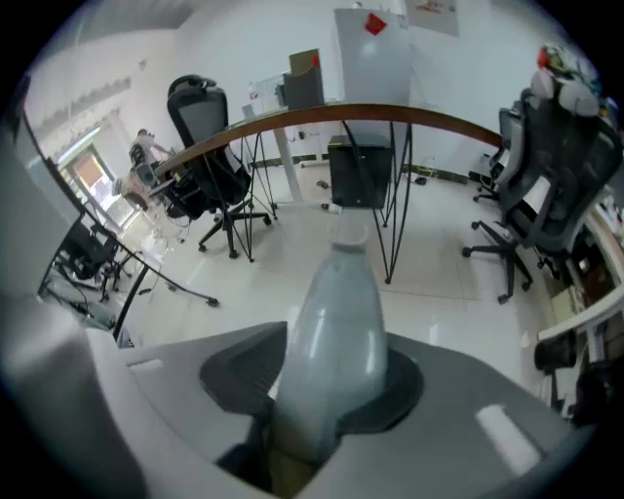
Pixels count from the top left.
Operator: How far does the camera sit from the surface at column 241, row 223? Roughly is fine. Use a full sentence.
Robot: The estimated depth of the surface at column 241, row 223 from the camera is 1.23 metres.
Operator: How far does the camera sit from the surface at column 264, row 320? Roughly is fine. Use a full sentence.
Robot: The estimated depth of the surface at column 264, row 320 from the camera is 0.71 metres.
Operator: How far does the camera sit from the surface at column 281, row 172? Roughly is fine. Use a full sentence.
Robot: The estimated depth of the surface at column 281, row 172 from the camera is 1.88 metres.
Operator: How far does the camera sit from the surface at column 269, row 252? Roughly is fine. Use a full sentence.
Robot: The estimated depth of the surface at column 269, row 252 from the camera is 0.99 metres.
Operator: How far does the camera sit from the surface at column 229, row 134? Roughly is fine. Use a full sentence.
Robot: The estimated depth of the surface at column 229, row 134 from the camera is 0.25 metres.
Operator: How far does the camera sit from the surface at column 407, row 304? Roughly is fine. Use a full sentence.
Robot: The estimated depth of the surface at column 407, row 304 from the camera is 0.67 metres.
